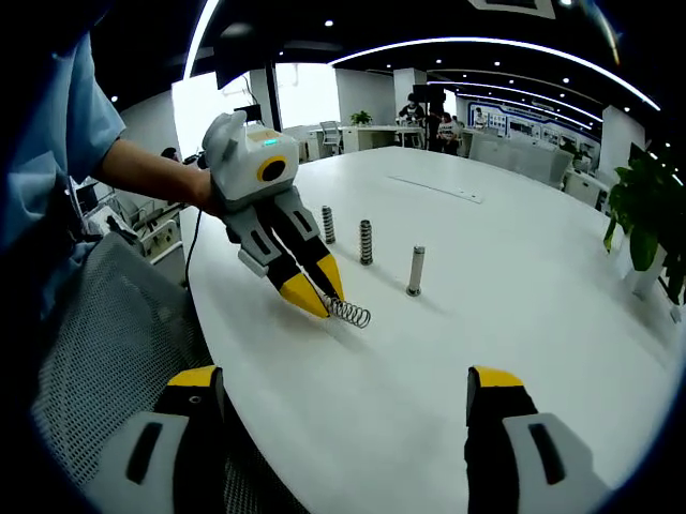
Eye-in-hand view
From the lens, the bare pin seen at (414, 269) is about 0.227 m away.
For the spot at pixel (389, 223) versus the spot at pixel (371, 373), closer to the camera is the spot at pixel (371, 373).
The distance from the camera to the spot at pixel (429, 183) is 0.562 m.
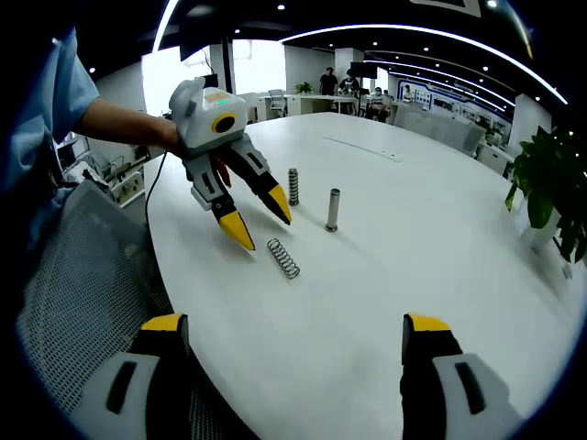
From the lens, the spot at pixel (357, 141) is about 0.576 m away.
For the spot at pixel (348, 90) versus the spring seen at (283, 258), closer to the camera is the spring seen at (283, 258).
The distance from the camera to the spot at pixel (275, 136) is 0.639 m.
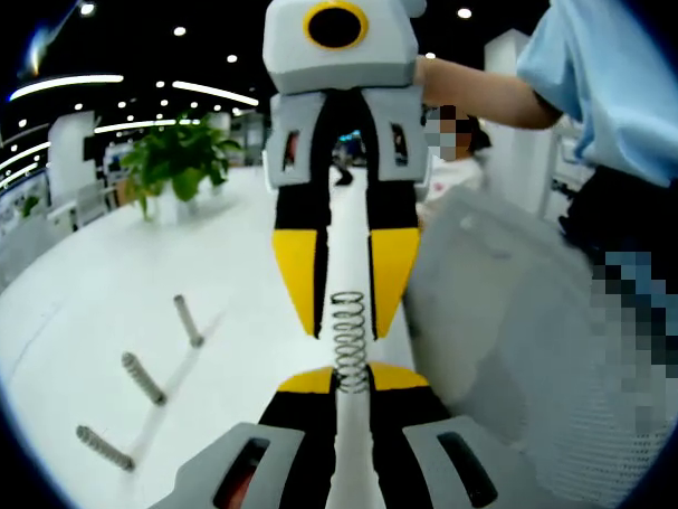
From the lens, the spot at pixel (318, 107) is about 0.109 m away.
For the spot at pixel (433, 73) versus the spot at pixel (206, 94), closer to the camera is the spot at pixel (433, 73).
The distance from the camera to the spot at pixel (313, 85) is 0.104 m.
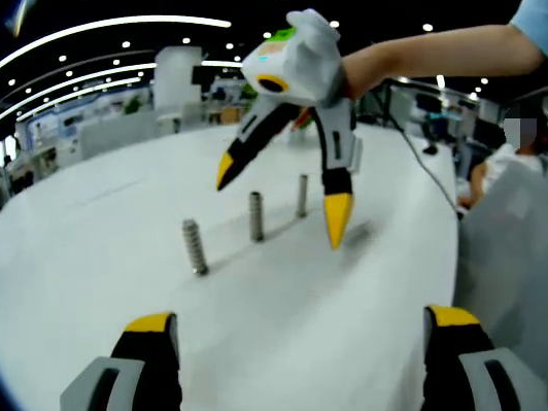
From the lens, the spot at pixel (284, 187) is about 0.386 m away.
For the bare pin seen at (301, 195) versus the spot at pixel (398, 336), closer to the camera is the spot at pixel (398, 336).
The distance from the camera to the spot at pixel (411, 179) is 0.458 m.
